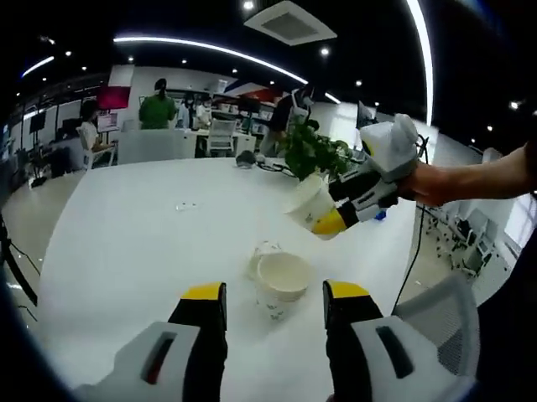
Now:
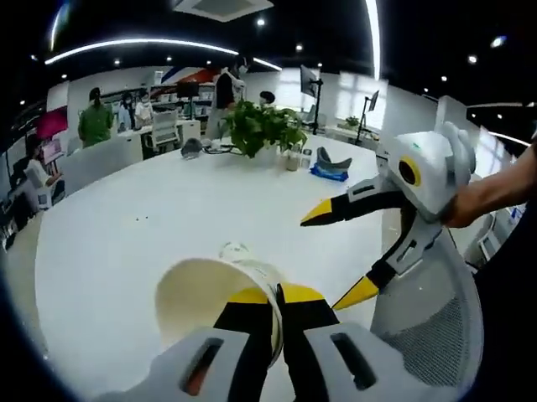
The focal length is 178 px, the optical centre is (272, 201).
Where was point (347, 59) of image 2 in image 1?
[402, 102]
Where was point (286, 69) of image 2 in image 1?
[344, 103]
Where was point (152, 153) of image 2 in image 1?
[204, 156]
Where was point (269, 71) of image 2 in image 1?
[328, 103]
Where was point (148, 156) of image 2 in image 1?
[201, 156]
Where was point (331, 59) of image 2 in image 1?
[388, 100]
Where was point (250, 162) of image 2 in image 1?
[299, 185]
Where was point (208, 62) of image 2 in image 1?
[271, 82]
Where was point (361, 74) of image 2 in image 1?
[414, 118]
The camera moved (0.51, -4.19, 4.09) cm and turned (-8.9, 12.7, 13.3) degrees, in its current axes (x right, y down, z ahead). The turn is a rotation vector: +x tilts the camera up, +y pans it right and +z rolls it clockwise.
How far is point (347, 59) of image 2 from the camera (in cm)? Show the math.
In image 1: (402, 102)
Lens distortion: too large to triangulate
Depth by eye ~ 360.8 cm
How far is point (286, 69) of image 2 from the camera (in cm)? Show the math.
In image 1: (344, 103)
Lens distortion: too large to triangulate
Depth by eye ~ 473.9 cm
